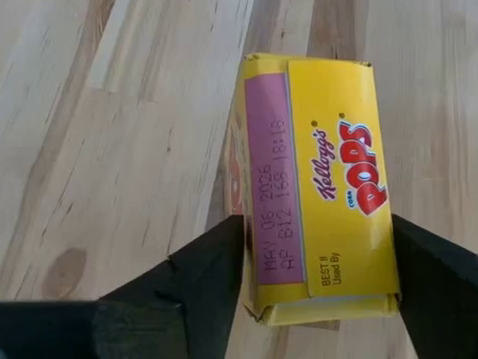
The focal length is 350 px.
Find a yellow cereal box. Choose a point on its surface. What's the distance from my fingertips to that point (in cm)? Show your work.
Where the fingertips would meet: at (317, 227), depth ≈ 10.9 cm
Yellow cereal box: at (305, 180), depth ≈ 8.7 cm
Ahead = object depth - fingertip depth = 8.7 - 10.9 = -2.2 cm
Right of the fingertips ≈ -0.5 cm
Down from the fingertips ≈ -1.6 cm
Total distance = √(ahead² + right² + down²) = √((-2.2)² + (-0.5)² + (-1.6)²) = 2.8 cm
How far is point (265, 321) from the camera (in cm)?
8.3
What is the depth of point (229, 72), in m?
0.233
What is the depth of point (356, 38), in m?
0.264
